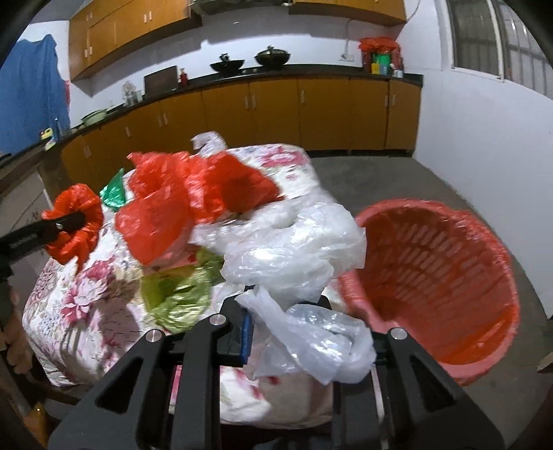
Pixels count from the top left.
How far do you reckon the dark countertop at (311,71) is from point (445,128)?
Around 3.8 ft
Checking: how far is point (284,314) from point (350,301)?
Around 0.4 ft
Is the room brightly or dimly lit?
Brightly lit
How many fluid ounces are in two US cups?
Two US cups equal 16 US fluid ounces.
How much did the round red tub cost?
The photo doesn't show what the tub cost, so I can't tell.
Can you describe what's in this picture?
A kitchen with wooden cabinets has a table with a floral cover holding crumpled red, white and green plastic bags, with a large red tub beside it and black gripper parts in the foreground.
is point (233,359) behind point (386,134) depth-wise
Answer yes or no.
No
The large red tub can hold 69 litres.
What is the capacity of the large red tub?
The large red tub can hold 69 litres.
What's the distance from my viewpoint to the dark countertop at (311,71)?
Around 4.3 ft
